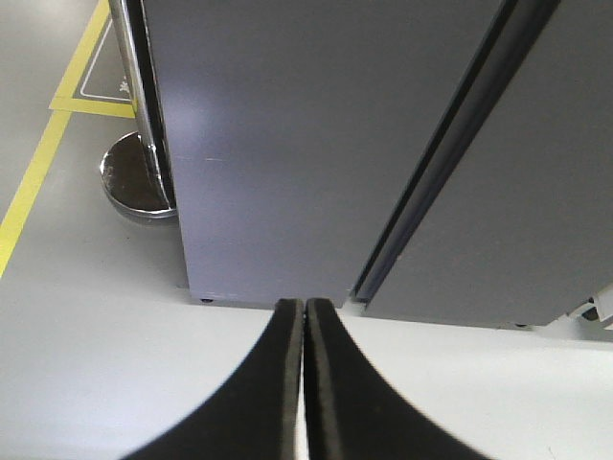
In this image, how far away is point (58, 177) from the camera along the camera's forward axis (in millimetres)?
1279

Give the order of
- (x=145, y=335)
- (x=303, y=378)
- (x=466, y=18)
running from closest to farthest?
(x=303, y=378) < (x=466, y=18) < (x=145, y=335)

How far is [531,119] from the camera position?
649 millimetres

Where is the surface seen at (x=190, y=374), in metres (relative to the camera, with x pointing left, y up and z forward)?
(0.237, -0.322, 0.957)

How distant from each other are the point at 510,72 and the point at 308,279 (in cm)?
69.4

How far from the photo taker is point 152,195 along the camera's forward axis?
1253 mm

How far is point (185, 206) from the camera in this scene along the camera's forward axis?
837 millimetres

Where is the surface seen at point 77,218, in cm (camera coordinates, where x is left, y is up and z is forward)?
(58.6, -0.8, 120.6)

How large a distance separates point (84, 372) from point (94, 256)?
243 mm

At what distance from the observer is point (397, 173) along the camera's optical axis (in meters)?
0.73

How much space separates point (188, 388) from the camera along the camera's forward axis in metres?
1.01

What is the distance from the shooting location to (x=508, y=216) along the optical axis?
28.37 inches

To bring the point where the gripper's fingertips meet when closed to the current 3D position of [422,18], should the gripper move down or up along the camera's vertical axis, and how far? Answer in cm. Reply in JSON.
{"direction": "up", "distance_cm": 25.2}

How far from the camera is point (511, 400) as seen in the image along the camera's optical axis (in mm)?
1008

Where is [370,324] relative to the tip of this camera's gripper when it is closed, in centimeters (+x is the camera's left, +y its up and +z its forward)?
(-16.3, -25.6, 111.4)

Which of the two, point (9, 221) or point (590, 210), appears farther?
point (9, 221)

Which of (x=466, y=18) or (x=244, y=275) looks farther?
(x=244, y=275)

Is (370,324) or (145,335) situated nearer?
(145,335)

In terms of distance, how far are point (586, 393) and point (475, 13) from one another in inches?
37.60

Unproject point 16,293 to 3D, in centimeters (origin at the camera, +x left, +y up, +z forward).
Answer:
(64.3, -17.4, 105.0)

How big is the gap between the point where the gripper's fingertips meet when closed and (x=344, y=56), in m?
0.50

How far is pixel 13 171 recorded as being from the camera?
1.12m

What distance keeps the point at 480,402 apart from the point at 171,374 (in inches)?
25.05

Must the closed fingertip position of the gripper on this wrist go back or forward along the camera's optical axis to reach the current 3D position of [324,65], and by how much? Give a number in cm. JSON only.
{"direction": "forward", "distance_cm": 45.6}

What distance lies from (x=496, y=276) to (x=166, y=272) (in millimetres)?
693

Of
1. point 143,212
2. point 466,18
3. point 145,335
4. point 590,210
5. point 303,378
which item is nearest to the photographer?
point 303,378

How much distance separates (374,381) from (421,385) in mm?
1028
